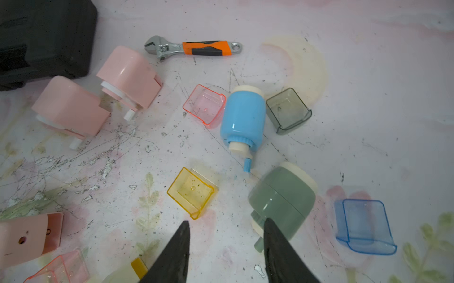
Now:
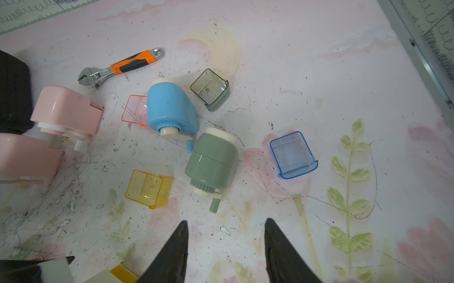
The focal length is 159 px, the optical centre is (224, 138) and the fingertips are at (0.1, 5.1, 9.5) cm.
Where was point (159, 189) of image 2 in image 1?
[206, 200]
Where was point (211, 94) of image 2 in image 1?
[281, 115]
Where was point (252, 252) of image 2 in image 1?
out of view
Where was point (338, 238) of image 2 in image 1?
out of view
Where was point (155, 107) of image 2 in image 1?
[236, 117]
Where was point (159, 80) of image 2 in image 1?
[248, 88]
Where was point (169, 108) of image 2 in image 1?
[252, 125]
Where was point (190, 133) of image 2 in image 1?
[252, 151]
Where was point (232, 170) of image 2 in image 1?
[303, 221]
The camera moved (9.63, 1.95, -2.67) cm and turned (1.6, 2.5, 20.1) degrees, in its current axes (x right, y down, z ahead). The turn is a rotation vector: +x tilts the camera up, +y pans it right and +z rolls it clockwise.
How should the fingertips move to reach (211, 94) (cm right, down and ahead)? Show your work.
Match in image 1: (281, 115)
Lens distortion: small
Corrected for the turn = (281, 115) rotated by (-1.6, -2.5, -20.1) degrees = (263, 103)
Parallax in x = 263 - 211 = 52 px
Pixels from centre = 263 - 224 = 39 px
Depth = (focal length * move right - pixels from centre * move ahead) / parallax = (159 * 9.63 - 39 * (-2.67)) / 52 = (1531.17 - (-104.13)) / 52 = 1635.3 / 52 = 31.4 cm
Right of the camera ≈ -2.6 cm
Down from the camera ≈ -8.0 cm
From the fingertips = (right, down, depth) - fingertips = (-2.6, -8.0, 31.4) - (0.1, 5.1, 9.5) = (-2.7, -13.1, 21.9) cm
Between the fingers? no
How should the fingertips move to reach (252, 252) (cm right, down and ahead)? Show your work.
Match in image 1: out of view, so can't triangulate
Depth ≈ 23.5 cm
Right of the camera ≈ 4.2 cm
Down from the camera ≈ 15.8 cm
From the fingertips = (right, down, depth) - fingertips = (4.2, 15.8, 23.5) - (0.1, 5.1, 9.5) = (4.1, 10.7, 14.0) cm
Between the fingers? no
